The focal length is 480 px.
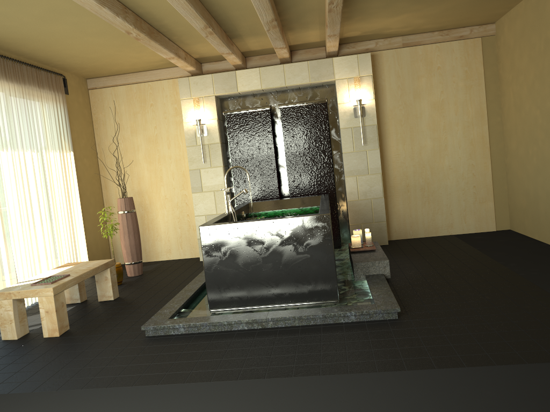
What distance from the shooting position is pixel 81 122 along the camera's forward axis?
6.41 m

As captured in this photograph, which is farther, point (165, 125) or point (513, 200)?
point (165, 125)

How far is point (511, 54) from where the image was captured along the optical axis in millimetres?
5637

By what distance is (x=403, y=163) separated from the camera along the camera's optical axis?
6.30 meters

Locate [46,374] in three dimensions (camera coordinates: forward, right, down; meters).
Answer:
(3.06, -1.47, 1.13)

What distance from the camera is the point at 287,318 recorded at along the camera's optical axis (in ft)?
11.3

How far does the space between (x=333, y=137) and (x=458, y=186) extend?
1768 millimetres

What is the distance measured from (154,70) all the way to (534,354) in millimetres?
5645

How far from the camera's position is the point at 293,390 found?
2.48 m

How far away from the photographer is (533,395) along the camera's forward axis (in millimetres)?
2188

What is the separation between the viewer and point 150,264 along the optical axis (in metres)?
6.59

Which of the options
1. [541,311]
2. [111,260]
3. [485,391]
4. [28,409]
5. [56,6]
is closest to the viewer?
[485,391]

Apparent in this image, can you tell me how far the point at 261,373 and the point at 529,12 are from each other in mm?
4691

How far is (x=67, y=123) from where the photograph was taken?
5982 millimetres

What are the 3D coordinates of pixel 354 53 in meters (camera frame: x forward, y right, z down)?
(6.26, 1.05, -1.91)

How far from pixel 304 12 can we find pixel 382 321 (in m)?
3.11

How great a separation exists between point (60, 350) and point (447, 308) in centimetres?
285

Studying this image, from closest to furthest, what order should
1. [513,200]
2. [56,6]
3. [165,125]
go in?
[56,6], [513,200], [165,125]

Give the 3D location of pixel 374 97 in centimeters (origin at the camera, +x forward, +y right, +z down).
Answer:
(595, 124, -126)

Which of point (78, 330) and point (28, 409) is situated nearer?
point (28, 409)

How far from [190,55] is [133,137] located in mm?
1481

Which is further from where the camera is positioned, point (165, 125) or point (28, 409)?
point (165, 125)

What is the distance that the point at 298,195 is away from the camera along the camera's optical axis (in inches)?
243
